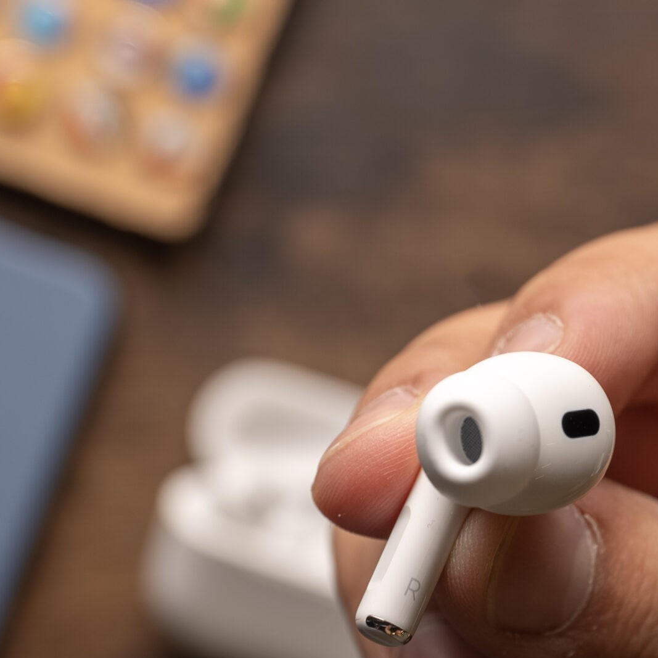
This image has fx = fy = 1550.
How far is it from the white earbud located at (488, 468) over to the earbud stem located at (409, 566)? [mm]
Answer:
The distance separating the white earbud located at (488, 468) and the earbud stem located at (409, 566) is roughly 16 millimeters.
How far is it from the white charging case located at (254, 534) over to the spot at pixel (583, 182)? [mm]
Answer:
The distance separating the white charging case located at (254, 534) and the spot at pixel (583, 182) is roughly 90 millimeters.
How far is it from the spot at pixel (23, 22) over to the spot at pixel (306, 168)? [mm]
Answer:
The distance separating the spot at pixel (23, 22) and the spot at pixel (306, 168) is roughly 58 millimeters.
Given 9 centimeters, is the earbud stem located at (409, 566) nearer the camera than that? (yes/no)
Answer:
no
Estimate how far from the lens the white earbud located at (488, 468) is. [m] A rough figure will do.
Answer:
Looking through the camera, the white earbud located at (488, 468) is about 0.13 meters away.
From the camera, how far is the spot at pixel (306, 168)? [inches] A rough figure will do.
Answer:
The camera sees the spot at pixel (306, 168) at a depth of 11 inches.
